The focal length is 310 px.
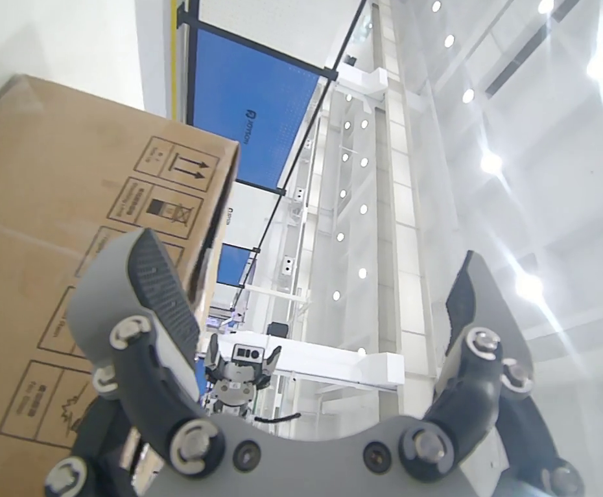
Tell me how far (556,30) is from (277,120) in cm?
554.2

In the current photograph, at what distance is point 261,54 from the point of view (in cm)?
215.5

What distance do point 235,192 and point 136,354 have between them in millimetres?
3465

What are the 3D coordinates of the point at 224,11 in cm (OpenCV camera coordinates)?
(-51.1, -156.3, 195.3)

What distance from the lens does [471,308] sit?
0.093 metres

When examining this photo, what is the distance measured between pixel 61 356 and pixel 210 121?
2871 millimetres

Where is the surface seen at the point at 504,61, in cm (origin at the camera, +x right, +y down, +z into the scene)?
(379.7, -352.5, 541.2)

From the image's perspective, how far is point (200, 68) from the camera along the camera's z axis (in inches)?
90.36

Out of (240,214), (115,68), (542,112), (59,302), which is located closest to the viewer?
(59,302)

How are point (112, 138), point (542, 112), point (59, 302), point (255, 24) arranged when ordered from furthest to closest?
point (542, 112) > point (255, 24) > point (112, 138) > point (59, 302)

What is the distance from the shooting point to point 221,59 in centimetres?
221.6

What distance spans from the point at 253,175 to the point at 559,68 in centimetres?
541.1

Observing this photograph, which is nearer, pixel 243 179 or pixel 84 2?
pixel 84 2

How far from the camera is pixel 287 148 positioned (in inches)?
111.43

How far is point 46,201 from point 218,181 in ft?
0.333

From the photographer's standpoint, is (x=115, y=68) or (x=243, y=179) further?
(x=243, y=179)

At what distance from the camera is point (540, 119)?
490.9 centimetres

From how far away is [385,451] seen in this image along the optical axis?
6.4 cm

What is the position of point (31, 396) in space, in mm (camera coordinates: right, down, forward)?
(-124, 68, 140)

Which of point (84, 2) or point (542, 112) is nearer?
point (84, 2)

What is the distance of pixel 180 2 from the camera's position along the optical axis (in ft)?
6.363

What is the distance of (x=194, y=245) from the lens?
0.197 m
